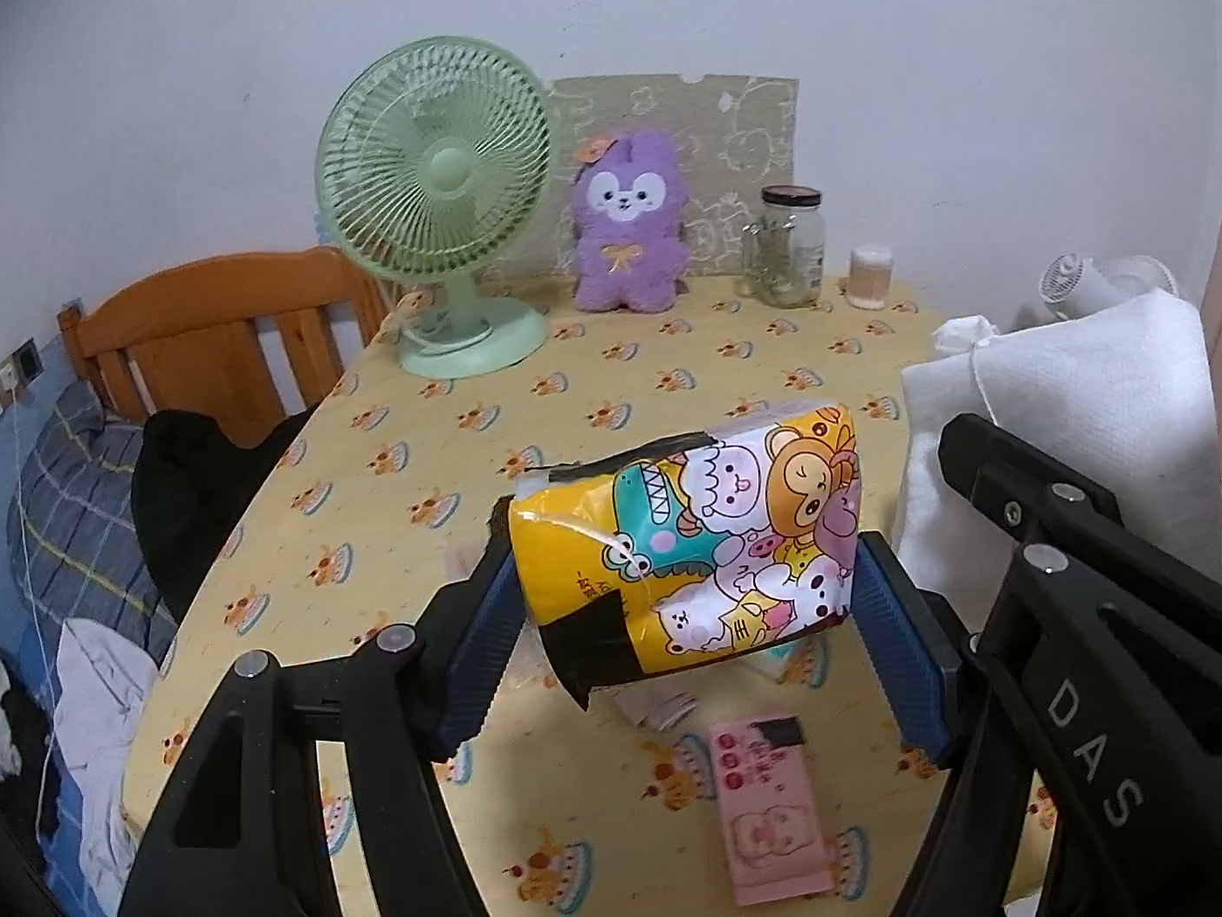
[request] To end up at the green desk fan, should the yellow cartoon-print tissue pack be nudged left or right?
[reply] left
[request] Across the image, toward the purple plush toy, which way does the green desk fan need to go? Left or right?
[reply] right
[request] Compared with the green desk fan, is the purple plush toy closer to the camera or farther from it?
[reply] farther
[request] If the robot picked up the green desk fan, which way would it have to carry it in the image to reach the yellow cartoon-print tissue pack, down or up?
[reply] down
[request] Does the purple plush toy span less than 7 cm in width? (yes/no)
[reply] No.
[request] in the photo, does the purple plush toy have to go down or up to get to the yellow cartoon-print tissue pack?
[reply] down
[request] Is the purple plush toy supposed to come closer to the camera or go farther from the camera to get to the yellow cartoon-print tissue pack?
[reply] closer
